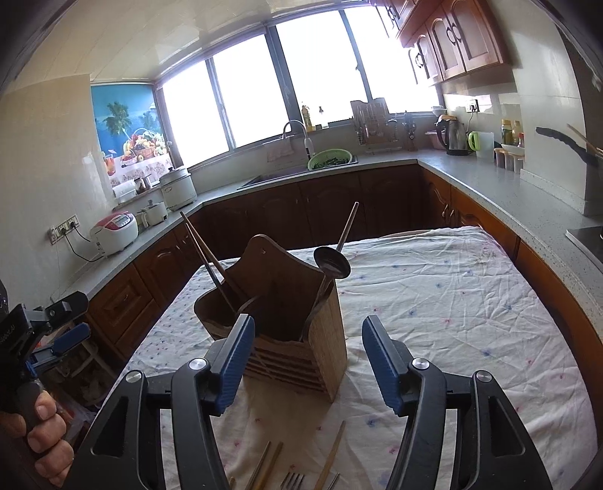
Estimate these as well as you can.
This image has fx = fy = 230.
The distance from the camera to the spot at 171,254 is 1.190 metres.
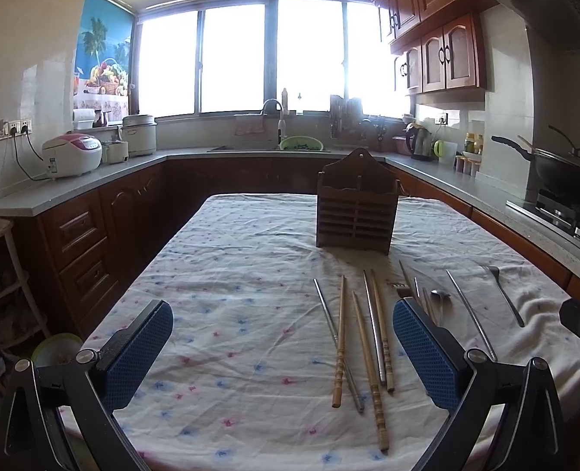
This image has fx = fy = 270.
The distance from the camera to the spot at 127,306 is 0.306 metres.
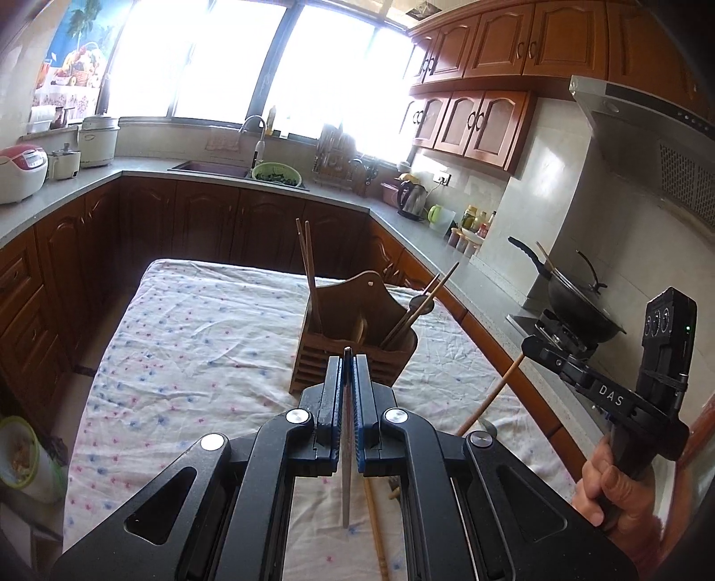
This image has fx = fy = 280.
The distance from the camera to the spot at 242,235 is 1.402 metres.
